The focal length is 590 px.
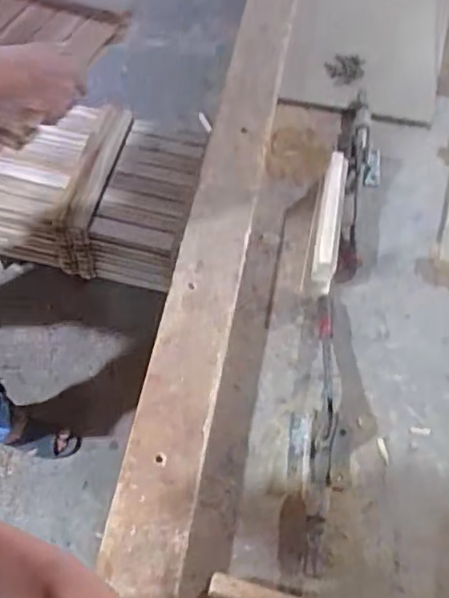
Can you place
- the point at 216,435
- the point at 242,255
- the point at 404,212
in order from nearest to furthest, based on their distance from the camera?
the point at 216,435, the point at 242,255, the point at 404,212

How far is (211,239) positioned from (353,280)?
220 millimetres

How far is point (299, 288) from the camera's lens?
0.890m

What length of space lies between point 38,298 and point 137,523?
124.6 cm

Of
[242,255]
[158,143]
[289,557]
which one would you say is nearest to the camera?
[289,557]

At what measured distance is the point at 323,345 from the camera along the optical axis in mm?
824

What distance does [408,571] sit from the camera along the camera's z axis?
0.687 meters

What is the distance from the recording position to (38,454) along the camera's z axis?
145.6cm

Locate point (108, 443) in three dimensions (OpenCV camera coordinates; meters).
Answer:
(-0.300, 0.375, 1.477)

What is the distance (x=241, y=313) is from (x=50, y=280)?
3.273ft

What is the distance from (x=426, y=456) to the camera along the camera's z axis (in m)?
0.776

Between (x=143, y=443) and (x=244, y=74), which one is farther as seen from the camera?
(x=244, y=74)

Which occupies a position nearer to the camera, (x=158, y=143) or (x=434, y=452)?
(x=434, y=452)

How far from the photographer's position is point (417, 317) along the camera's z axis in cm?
90.9

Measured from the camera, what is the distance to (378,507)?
73.0 cm

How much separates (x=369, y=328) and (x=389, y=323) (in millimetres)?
33

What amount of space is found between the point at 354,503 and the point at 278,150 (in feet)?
2.006

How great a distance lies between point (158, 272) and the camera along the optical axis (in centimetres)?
161.9

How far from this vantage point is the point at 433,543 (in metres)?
0.713

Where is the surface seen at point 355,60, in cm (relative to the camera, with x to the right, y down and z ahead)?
(23.6, -43.3, 120.5)

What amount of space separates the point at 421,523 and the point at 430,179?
1.955 ft

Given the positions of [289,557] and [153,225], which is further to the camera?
[153,225]

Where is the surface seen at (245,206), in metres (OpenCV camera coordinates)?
(0.029, -0.134, 0.922)
